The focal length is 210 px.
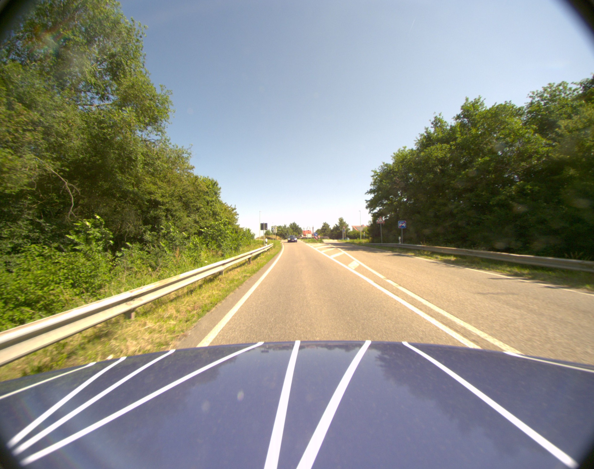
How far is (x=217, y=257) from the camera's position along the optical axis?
13.0 m

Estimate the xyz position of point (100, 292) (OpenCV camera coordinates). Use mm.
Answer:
(-5510, 1535, 5805)

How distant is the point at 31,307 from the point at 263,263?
8.16m

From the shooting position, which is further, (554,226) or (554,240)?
(554,240)

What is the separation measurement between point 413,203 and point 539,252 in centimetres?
1493

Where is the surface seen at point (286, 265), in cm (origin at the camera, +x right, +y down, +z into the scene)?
(-64, 155, 1148)

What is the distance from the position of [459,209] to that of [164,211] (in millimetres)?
21532

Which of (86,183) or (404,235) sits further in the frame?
(404,235)

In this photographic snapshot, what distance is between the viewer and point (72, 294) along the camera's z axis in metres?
5.53

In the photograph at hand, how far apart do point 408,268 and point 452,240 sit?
31.8 feet

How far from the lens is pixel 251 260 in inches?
519

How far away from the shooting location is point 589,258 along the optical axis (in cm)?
1152

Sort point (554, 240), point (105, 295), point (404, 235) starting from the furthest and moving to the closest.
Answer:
point (404, 235), point (554, 240), point (105, 295)

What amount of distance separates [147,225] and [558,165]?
25262mm

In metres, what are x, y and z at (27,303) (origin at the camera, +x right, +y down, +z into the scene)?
(-6.00, 1.48, 4.63)

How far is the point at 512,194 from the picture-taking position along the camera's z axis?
11749 mm

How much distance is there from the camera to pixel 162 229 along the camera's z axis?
14977 millimetres

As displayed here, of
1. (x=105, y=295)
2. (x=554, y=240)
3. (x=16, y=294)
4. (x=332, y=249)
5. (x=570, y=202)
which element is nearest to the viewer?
(x=16, y=294)

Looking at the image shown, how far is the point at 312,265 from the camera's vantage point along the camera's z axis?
11.1 m

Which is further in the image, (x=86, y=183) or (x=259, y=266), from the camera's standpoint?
(x=86, y=183)

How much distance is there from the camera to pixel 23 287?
4.84 m

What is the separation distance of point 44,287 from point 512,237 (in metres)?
20.1

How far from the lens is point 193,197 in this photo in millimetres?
17381
